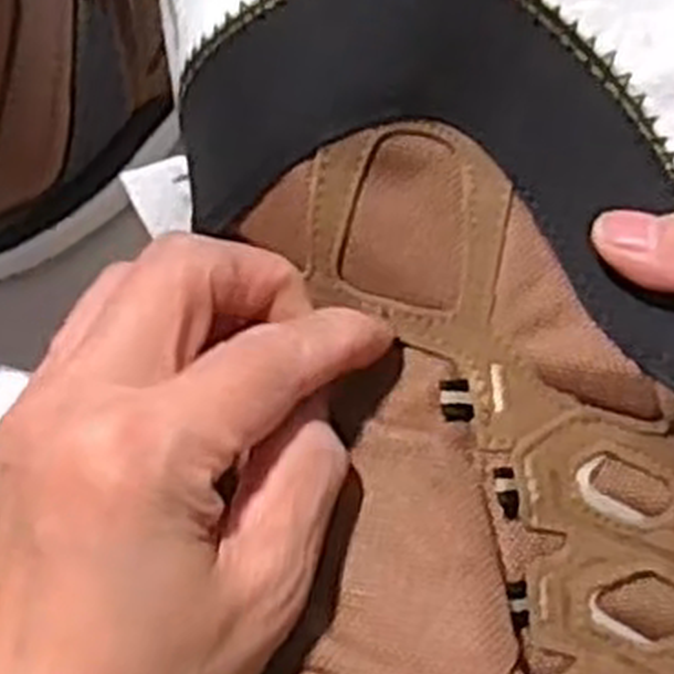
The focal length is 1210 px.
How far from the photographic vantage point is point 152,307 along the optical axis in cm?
24.4

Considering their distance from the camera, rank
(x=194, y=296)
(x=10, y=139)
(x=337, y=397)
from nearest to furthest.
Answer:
1. (x=194, y=296)
2. (x=337, y=397)
3. (x=10, y=139)

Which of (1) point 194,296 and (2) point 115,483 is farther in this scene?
(1) point 194,296

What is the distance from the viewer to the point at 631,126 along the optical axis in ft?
0.929

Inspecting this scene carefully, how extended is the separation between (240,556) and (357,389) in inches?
2.34

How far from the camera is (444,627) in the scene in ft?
0.837

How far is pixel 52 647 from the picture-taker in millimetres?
223

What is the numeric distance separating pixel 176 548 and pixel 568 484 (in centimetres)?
10.1

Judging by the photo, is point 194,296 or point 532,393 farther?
point 532,393

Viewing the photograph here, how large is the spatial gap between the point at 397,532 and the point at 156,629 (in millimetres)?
64

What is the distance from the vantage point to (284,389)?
9.57 inches

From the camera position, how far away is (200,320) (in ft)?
0.826

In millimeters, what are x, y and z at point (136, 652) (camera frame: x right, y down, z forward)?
(-38, 59, 224)

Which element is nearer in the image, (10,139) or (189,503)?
(189,503)

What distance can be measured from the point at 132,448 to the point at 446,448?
0.083m

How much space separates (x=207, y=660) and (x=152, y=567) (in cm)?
2.3

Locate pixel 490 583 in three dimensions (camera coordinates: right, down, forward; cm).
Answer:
(3.3, 5.3, 26.2)

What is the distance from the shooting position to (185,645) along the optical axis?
22.7 cm

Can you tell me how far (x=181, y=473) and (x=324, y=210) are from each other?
0.079 m

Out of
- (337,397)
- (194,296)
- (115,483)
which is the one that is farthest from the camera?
(337,397)

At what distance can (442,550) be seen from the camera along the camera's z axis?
26.3 cm

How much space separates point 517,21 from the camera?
27.8 centimetres

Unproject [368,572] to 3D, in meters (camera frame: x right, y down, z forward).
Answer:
(0.007, 0.051, 0.261)
